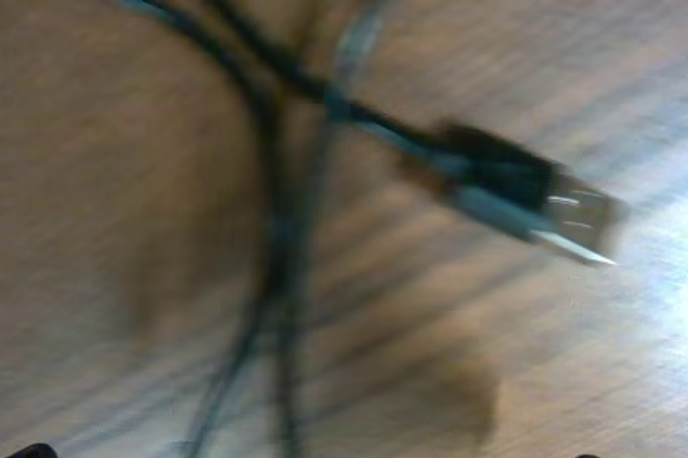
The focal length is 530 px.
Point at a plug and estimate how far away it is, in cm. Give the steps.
Pixel: (509, 186)
Edge pixels: (437, 156), (609, 232)
Apparent size = sqrt((609 - 437)**2 + (232 - 156)**2) = 188 px
Physical size ~ 3.5 cm
Distance = focal length * physical size / apparent size = 530 * 3.5 / 188 = 9.9 cm
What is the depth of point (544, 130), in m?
0.092
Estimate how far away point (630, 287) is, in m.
0.100
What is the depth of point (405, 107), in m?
0.092
